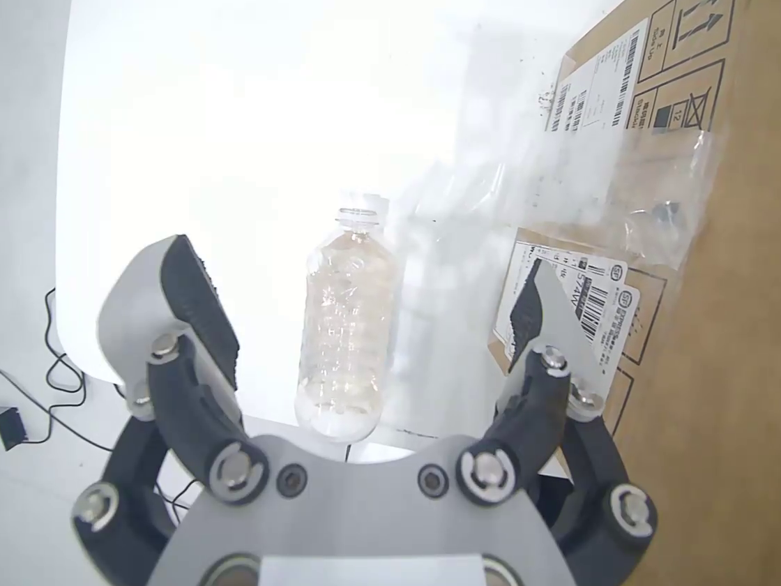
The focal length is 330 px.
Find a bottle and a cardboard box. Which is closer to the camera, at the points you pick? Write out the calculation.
Bottle: at (352, 280), depth ≈ 25.3 cm
Cardboard box: at (711, 162), depth ≈ 10.5 cm
Comparison: 10.5 < 25.3
Answer: cardboard box
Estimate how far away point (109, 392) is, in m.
1.025
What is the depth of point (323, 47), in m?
0.253
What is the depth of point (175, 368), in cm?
7.6
